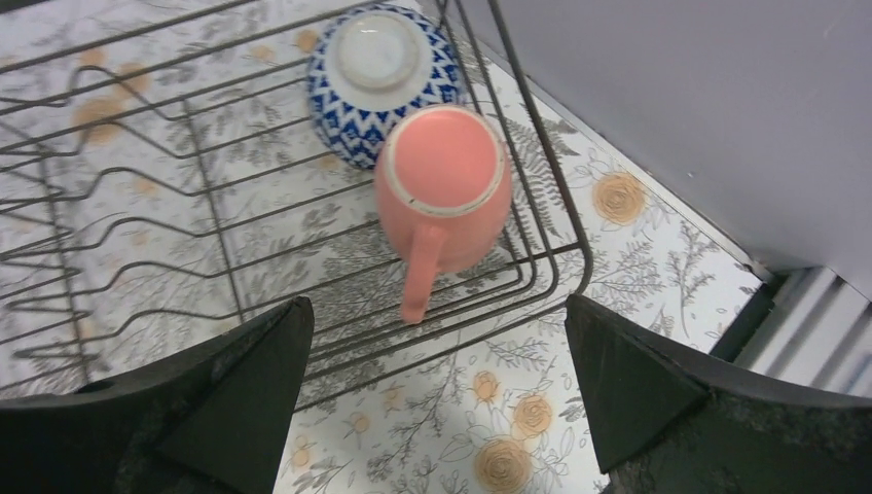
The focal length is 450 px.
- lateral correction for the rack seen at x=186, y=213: left
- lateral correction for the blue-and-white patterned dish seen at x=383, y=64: left
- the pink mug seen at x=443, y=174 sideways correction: right: 2 millimetres
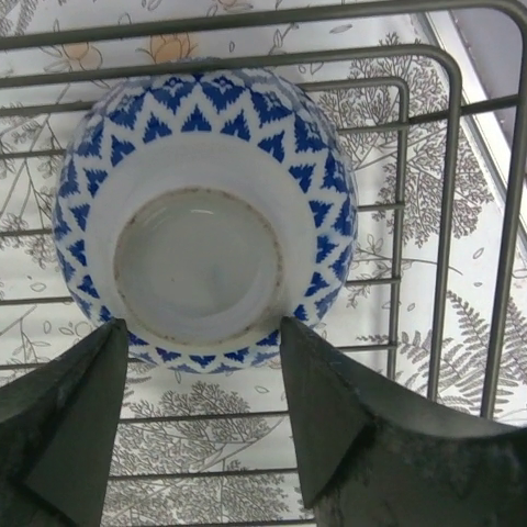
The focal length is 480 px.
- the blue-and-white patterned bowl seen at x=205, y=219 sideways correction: right: 1 millimetre
